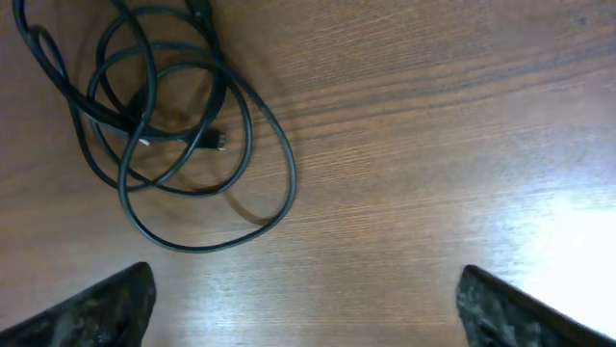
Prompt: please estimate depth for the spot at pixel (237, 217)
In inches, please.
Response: 11.4 inches

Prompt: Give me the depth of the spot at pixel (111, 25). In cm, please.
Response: 26.8 centimeters

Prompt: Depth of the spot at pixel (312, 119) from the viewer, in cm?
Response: 25.0 centimeters

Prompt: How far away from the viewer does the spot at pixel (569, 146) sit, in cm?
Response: 21.3 centimeters

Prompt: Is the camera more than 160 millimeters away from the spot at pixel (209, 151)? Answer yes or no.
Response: yes

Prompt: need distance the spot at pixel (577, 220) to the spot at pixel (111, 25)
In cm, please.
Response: 40.1 centimeters

